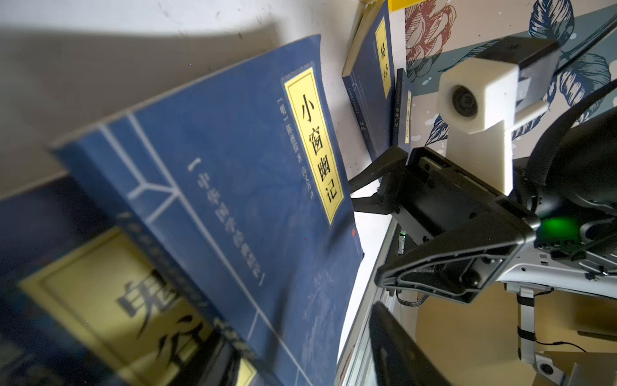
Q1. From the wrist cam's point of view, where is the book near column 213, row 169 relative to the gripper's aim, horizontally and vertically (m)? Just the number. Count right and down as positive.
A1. (-0.028, -0.063)

